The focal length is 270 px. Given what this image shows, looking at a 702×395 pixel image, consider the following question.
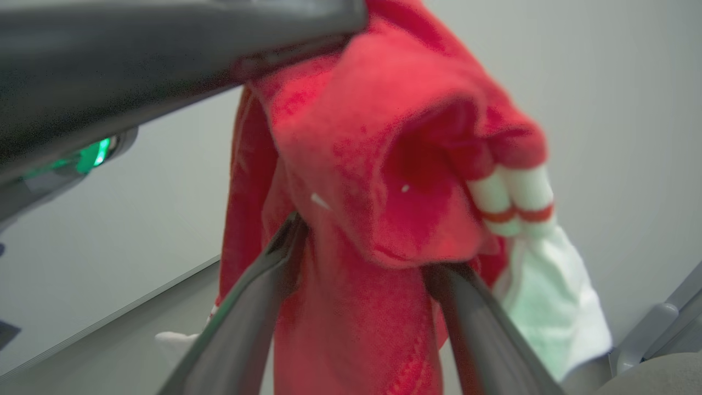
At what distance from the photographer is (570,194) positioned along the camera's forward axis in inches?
20.57

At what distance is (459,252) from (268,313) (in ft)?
0.190

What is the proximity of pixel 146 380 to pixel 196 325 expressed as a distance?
0.430 feet

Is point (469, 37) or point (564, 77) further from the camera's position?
point (469, 37)

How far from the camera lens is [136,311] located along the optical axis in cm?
62.7

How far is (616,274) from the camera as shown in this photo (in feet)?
1.710

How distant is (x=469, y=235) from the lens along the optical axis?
3.22 inches

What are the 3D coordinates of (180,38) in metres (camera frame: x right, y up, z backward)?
(-0.035, 0.032, -0.054)

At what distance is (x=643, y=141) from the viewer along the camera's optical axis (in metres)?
0.435

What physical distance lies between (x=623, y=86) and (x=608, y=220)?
0.802ft

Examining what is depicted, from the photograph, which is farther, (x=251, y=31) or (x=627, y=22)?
(x=627, y=22)

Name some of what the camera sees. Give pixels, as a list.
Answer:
- clothing (384, 219)

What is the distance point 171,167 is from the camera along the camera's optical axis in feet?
1.757

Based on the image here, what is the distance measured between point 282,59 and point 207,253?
729 mm

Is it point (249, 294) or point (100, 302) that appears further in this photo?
point (100, 302)

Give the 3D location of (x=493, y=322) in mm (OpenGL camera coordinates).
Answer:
(35, -30, -64)

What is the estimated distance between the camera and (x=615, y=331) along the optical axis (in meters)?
0.552

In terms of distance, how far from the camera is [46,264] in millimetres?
421
